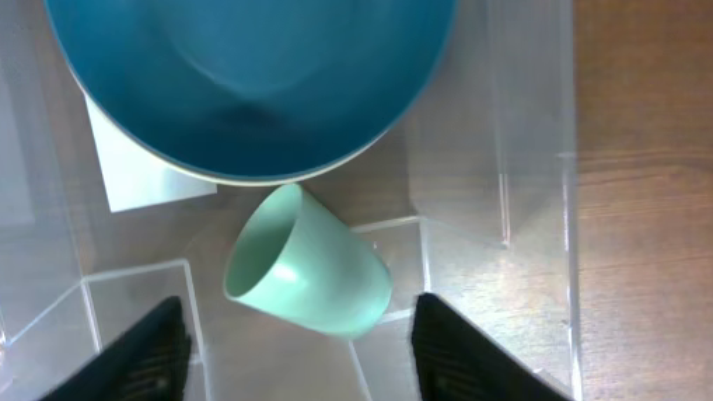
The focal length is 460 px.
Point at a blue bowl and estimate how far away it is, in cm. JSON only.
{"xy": [250, 17], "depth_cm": 28.4}
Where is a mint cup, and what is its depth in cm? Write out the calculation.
Position in the image: (308, 275)
Edge pixels: (293, 322), (334, 216)
Size in the image = sqrt((334 - 293)^2 + (322 - 216)^2) = 114 px
Physical size ≈ 7.2 cm
Distance from the camera = focal length * physical size / size in the image = 460 * 7.2 / 114 = 29.1 cm
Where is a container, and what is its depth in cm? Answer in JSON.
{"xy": [28, 271], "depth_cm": 29.8}
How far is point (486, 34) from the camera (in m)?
0.330
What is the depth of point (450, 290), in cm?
35.2
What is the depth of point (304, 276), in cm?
26.5
